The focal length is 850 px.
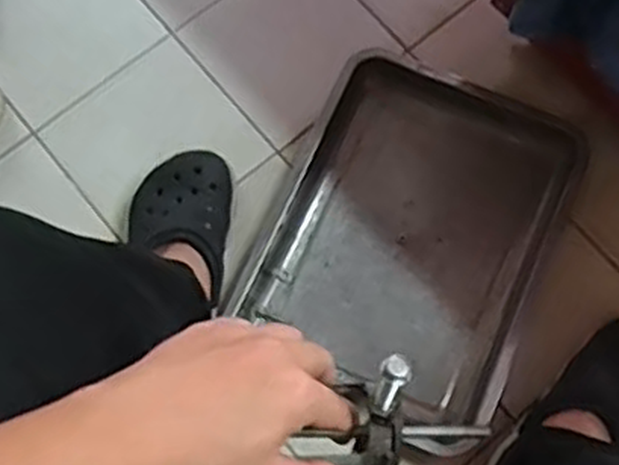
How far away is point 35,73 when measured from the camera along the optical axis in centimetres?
97.4

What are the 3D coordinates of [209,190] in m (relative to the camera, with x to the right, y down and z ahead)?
(-0.103, -0.043, 0.898)

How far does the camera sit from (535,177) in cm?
93.1

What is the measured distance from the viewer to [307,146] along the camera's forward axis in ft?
3.003

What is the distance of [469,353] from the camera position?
88.4 cm

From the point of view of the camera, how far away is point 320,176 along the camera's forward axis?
943 millimetres

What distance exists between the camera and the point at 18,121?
95.6 centimetres

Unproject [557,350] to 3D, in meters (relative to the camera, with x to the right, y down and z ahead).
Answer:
(0.268, 0.127, 0.892)

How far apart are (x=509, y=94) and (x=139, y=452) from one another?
71.4cm

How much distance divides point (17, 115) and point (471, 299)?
53.9 centimetres

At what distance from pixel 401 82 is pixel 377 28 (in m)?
0.069

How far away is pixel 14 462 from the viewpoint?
345 millimetres

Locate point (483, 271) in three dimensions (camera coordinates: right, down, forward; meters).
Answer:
(0.192, 0.044, 0.916)

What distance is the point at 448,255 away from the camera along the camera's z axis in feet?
3.036

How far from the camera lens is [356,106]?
954 mm

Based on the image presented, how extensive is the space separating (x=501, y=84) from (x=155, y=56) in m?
0.400
